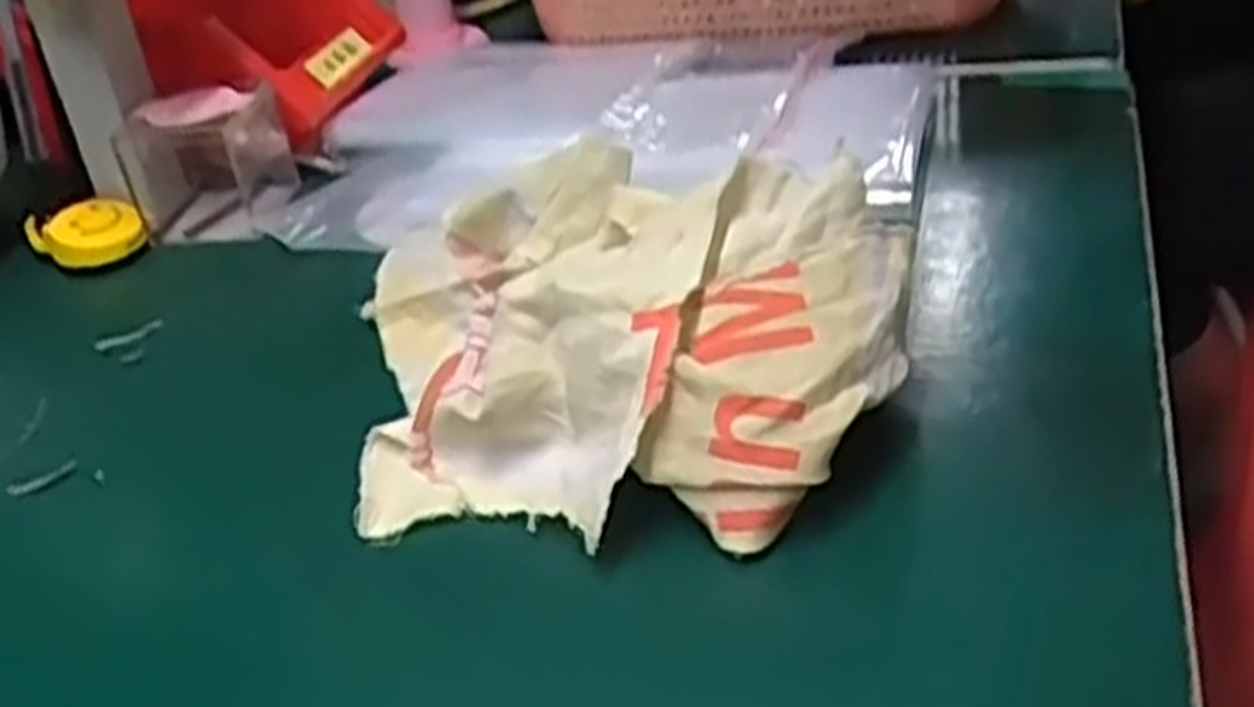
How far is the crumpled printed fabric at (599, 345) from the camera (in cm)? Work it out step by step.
Opposite edges: (362, 308), (897, 304)
True span: about 17.3 cm
Apparent span = sqrt((897 - 362)^2 + (308 - 304)^2) = 535 px
Focal length: about 1340 px
Depth = focal length * true span / apparent span = 1340 * 17.3 / 535 = 43.3 cm
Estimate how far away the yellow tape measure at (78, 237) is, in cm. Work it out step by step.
Opposite edges: (32, 249), (142, 219)
True span: about 5.2 cm
Apparent span = sqrt((142 - 32)^2 + (249 - 219)^2) = 114 px
Depth = focal length * true span / apparent span = 1340 * 5.2 / 114 = 61.1 cm
